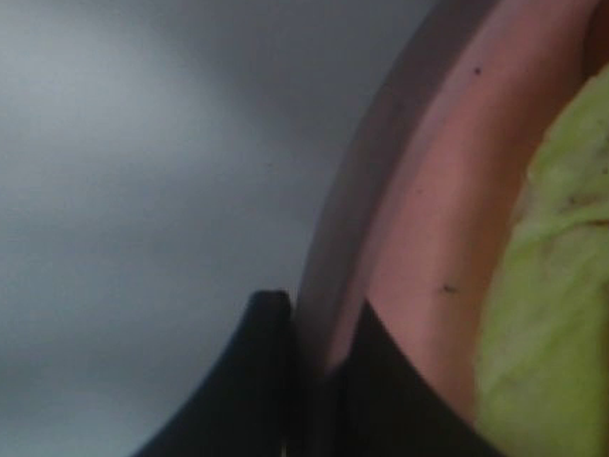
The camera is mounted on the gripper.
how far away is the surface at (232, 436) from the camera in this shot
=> Approximately 7.7 centimetres.
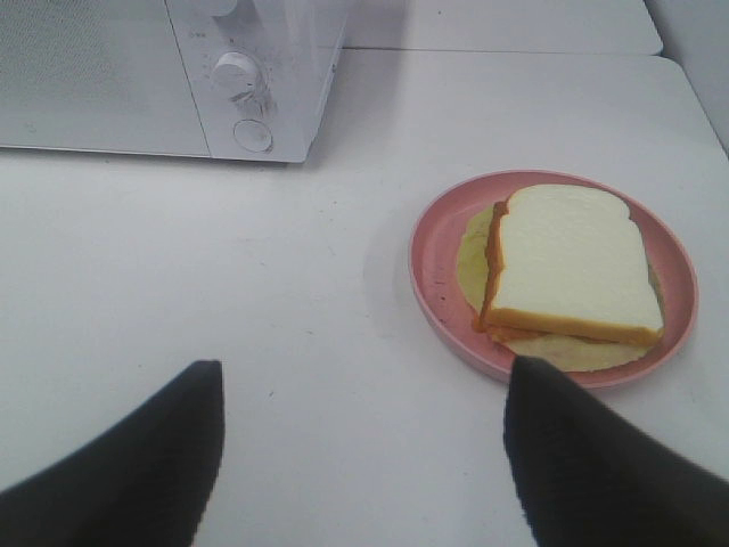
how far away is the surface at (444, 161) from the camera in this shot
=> Approximately 55.7 centimetres.
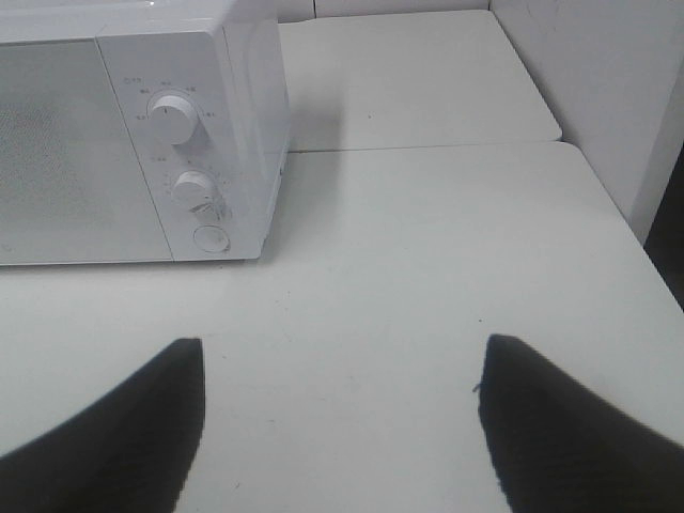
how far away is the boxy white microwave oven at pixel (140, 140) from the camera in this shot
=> Approximately 47.1 centimetres.
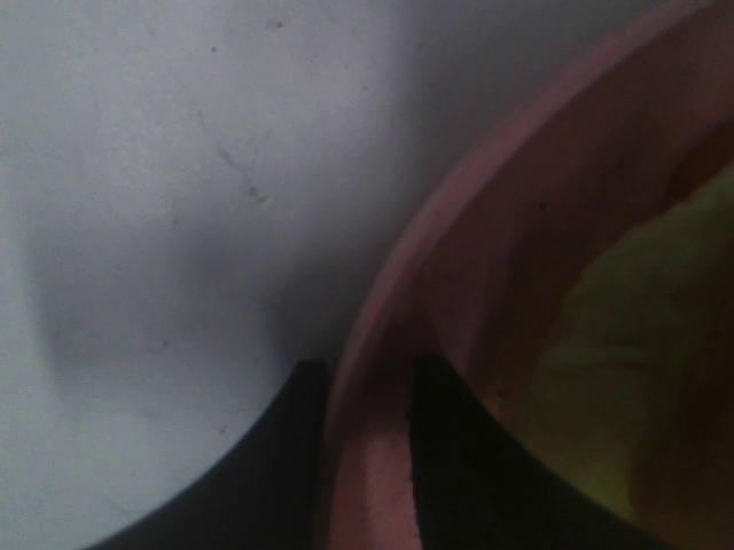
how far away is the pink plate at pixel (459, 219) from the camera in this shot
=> Approximately 10.0 centimetres.
